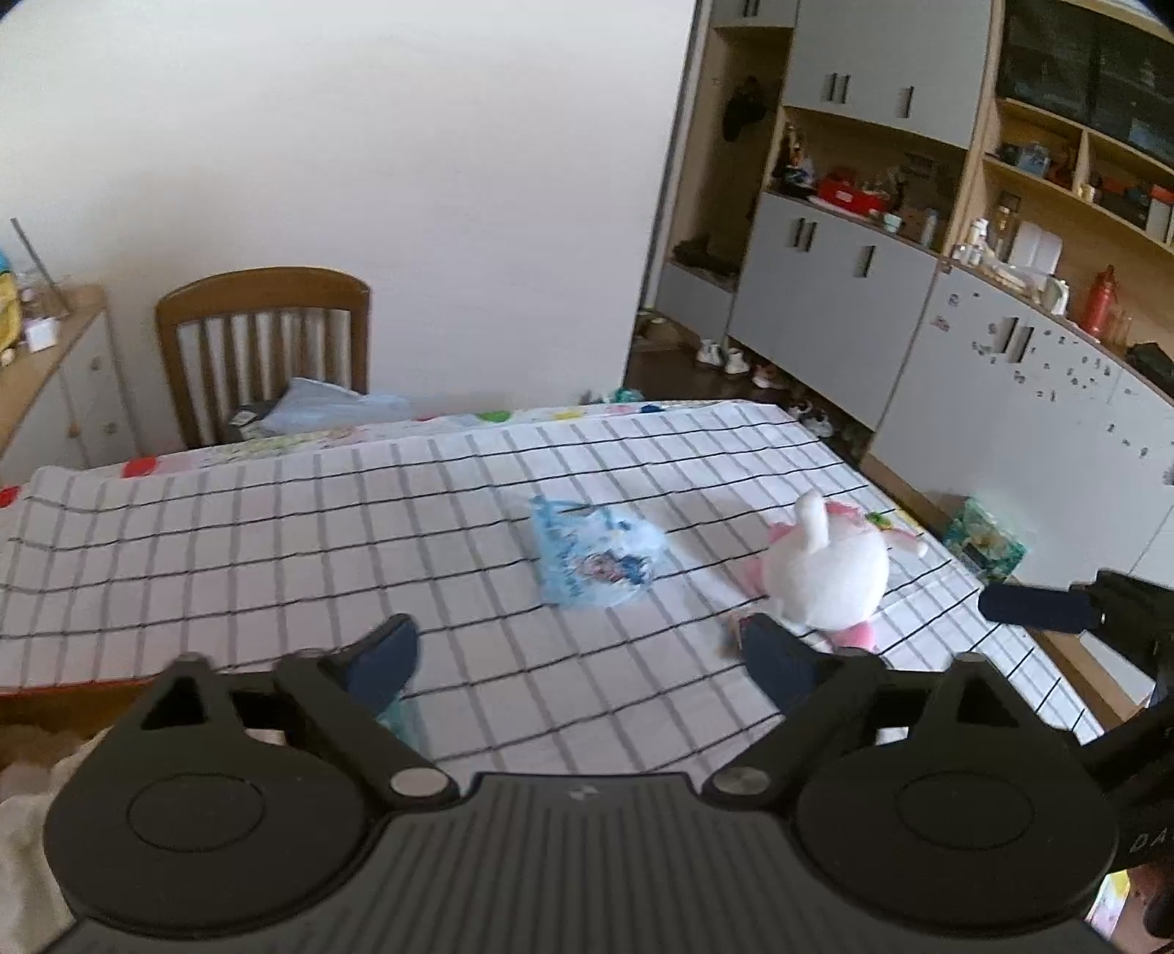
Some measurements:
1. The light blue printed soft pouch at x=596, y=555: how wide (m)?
0.101 m
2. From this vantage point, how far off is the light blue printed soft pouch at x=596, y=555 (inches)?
16.4 in
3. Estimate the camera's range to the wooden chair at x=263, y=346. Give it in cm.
94.3 cm
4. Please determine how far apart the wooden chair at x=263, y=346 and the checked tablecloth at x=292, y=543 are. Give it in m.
0.771 m
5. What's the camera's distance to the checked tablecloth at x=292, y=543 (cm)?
38.3 cm
